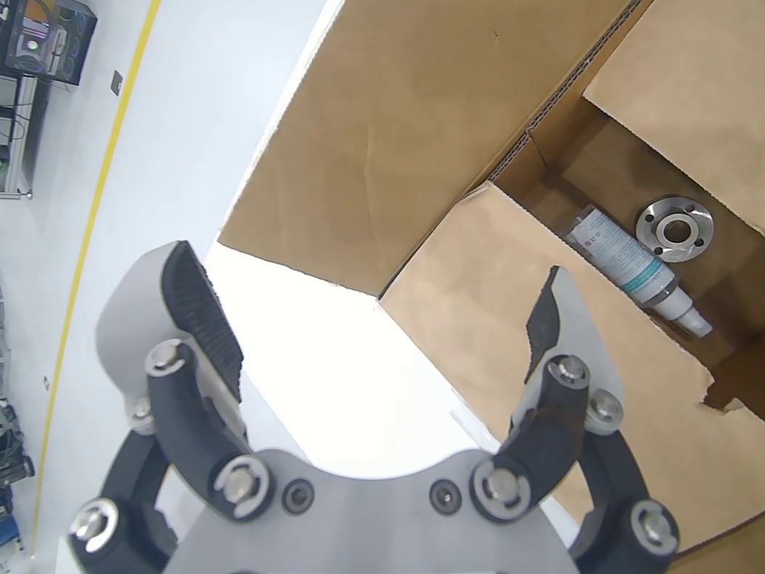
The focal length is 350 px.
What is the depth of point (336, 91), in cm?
16.2
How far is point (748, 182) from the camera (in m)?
0.171
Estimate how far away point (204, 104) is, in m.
1.529
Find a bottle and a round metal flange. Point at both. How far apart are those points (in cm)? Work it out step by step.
Bottle: pixel (633, 270), depth: about 27.8 cm
Round metal flange: pixel (673, 227), depth: about 29.0 cm
Offset in the image plane: about 5.9 cm
Depth offset = 29.0 - 27.8 = 1.2 cm
Total distance = sqrt(offset in the image plane^2 + depth offset^2) = sqrt(5.9^2 + 1.2^2) = 6.0 cm
